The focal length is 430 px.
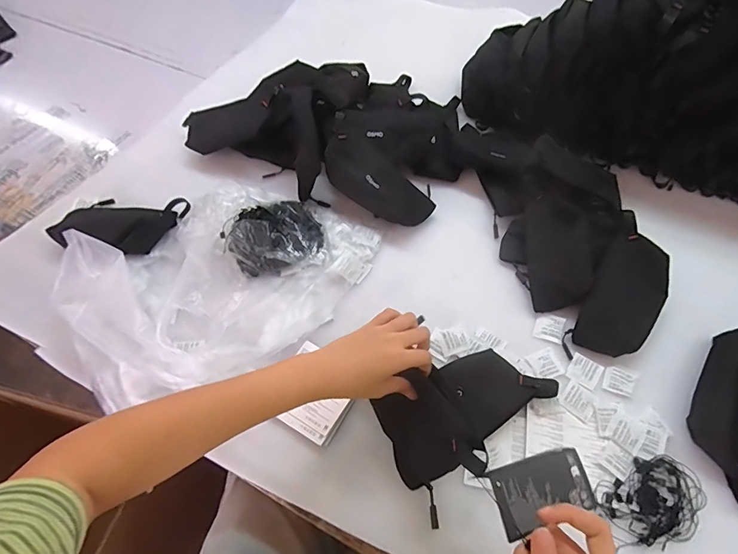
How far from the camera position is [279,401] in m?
0.41

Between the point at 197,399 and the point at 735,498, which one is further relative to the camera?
the point at 735,498

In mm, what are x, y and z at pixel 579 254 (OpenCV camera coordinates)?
(312, -33, 606)

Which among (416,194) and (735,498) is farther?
(416,194)

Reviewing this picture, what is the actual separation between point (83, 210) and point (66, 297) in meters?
0.22

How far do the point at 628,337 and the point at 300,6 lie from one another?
1.08 meters

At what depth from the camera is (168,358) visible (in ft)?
1.78

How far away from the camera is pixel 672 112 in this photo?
625 millimetres

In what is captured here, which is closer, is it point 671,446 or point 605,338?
point 671,446

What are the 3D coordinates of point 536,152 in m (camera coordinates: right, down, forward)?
(0.246, -0.181, 0.605)

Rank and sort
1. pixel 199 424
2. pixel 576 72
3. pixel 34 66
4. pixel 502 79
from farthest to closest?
pixel 34 66
pixel 502 79
pixel 576 72
pixel 199 424

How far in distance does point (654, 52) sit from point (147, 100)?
101.1cm

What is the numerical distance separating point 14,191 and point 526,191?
35.98 inches

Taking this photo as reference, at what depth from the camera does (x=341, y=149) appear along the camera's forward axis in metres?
0.69

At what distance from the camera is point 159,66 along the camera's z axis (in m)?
1.04

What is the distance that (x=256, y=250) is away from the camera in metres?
0.64

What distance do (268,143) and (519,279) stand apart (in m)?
0.50

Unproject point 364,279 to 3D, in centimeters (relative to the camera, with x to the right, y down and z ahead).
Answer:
(-0.5, 0.3, 66.4)

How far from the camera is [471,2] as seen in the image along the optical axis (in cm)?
108.5

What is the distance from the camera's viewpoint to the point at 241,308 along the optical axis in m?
0.56

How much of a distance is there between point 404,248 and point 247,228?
0.24 meters

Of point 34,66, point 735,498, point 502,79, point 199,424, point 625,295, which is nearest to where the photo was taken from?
point 199,424

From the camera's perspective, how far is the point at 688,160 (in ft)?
2.19
